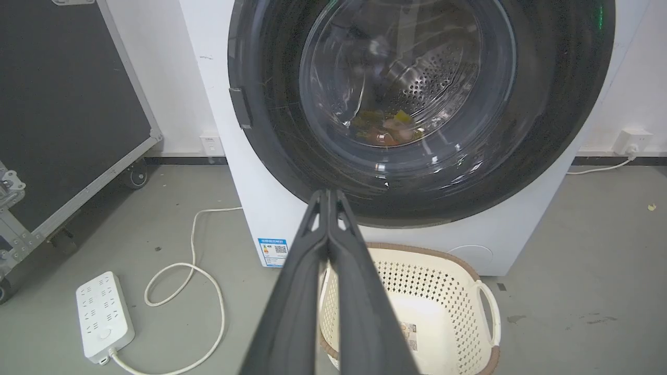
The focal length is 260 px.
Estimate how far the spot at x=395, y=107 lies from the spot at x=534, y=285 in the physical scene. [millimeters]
Looks like 586 mm.
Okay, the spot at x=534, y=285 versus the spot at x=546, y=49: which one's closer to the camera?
The spot at x=546, y=49 is nearer.
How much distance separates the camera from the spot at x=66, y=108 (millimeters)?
731 mm or so.
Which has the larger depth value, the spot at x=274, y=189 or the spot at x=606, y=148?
The spot at x=606, y=148 is further.
